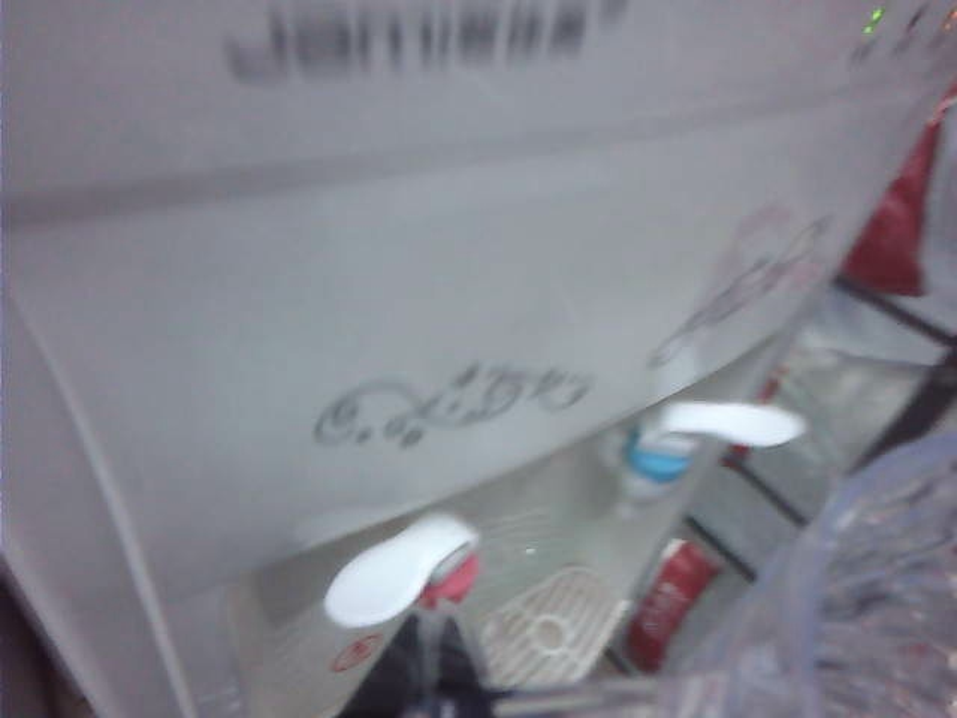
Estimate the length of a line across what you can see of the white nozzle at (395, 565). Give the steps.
Actual span ≈ 1.8 cm
Opposite edges: (376, 544), (419, 593)
Span in pixels = √((419 - 376)² + (593 - 544)²) = 65 px
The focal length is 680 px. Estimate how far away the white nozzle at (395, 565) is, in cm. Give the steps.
Depth = focal length · actual span / span in pixels = 680 · 1.8 / 65 = 18.8 cm
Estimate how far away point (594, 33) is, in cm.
12.1
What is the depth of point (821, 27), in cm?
15.8
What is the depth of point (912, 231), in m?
0.447
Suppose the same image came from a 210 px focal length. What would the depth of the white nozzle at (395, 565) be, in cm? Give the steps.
Depth = focal length · actual span / span in pixels = 210 · 1.8 / 65 = 5.8 cm
